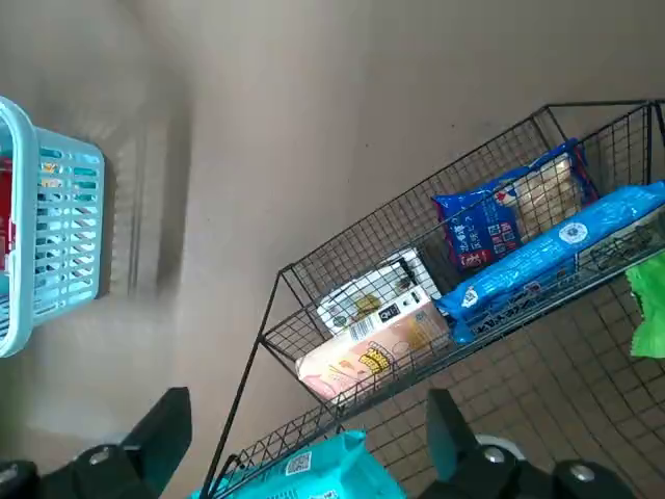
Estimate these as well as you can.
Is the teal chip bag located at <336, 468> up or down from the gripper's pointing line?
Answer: Go down.
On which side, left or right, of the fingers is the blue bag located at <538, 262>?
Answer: Confirmed: right.
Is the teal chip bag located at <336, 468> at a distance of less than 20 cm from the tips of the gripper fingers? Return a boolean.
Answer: True
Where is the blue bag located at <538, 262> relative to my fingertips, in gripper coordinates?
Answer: Move the gripper 19.4 cm to the right, 2.0 cm up and 21.2 cm forward.
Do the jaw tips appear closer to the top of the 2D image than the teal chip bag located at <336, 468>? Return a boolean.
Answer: True.
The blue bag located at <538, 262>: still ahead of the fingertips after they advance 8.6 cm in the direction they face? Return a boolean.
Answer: True
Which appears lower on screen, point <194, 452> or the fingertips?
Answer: In the 2D image, point <194, 452> appears lower than the fingertips.
